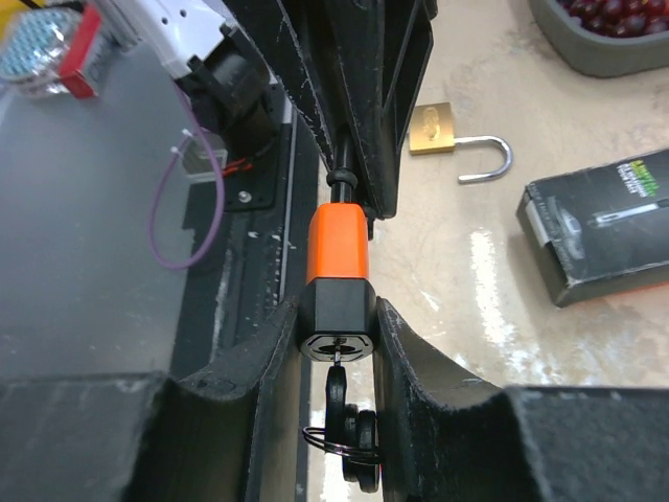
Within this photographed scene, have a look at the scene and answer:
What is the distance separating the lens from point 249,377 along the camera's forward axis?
0.078 metres

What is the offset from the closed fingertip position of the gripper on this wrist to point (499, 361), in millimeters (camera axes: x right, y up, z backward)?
(141, -75, -217)

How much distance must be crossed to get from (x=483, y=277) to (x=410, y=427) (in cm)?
36.1

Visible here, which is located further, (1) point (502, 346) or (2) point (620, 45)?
(2) point (620, 45)

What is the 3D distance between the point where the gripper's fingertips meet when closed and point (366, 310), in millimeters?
39

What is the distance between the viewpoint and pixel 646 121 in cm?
43.6

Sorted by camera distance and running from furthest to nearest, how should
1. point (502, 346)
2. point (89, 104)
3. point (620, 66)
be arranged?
point (89, 104)
point (620, 66)
point (502, 346)

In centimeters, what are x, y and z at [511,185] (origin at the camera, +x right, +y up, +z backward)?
(18.0, 7.7, -43.7)

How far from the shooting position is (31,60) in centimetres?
62.9

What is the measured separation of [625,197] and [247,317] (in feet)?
1.187

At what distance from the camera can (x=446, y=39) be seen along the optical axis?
0.548 meters

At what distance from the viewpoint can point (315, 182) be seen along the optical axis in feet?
1.618

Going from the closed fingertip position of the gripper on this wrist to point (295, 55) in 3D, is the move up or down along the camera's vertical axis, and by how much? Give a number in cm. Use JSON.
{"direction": "up", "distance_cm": 8.1}

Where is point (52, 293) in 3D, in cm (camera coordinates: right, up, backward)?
(-35.3, -4.4, -49.5)

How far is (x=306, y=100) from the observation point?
0.137 metres

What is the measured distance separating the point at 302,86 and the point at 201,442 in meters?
0.117

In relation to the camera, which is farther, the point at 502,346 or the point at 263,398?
the point at 502,346

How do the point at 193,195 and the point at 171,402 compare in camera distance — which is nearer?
the point at 171,402

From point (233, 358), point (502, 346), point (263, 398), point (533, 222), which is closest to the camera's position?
point (263, 398)

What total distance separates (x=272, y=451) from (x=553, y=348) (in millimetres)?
354

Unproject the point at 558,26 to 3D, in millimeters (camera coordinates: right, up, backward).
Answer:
(242, 258, -455)

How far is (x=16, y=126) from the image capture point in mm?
654

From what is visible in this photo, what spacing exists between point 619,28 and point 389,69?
17.07 inches

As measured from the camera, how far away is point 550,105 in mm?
470

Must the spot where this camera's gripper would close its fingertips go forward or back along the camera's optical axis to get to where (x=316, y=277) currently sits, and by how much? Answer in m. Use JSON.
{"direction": "back", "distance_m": 0.034}

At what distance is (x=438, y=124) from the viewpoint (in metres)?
0.472

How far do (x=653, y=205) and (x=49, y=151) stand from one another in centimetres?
75.4
